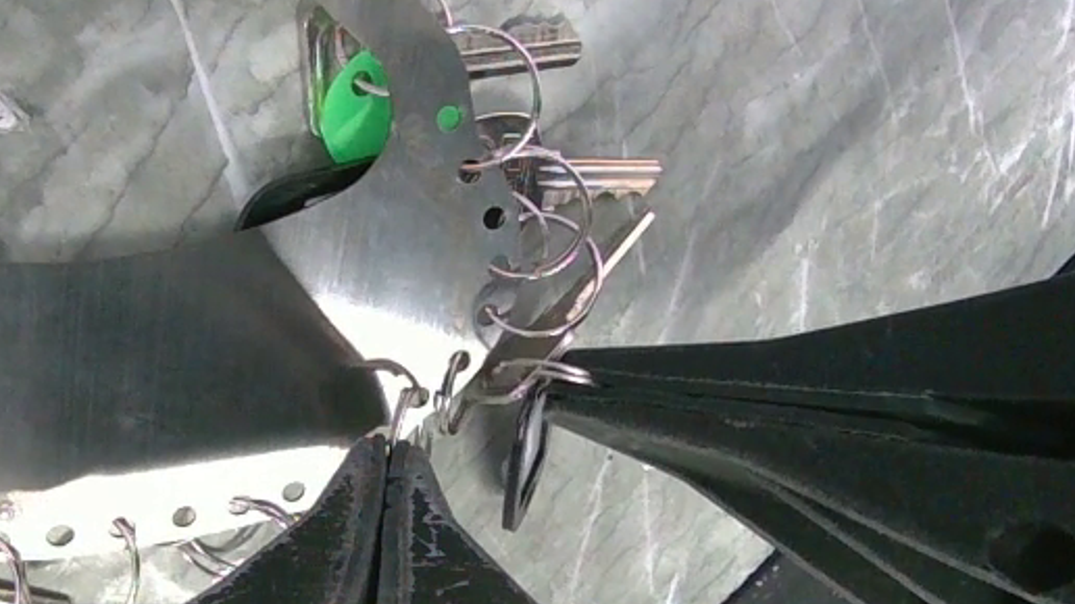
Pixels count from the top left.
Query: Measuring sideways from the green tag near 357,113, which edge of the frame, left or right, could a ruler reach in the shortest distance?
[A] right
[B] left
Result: B
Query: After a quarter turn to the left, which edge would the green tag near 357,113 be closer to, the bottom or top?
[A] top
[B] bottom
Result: B
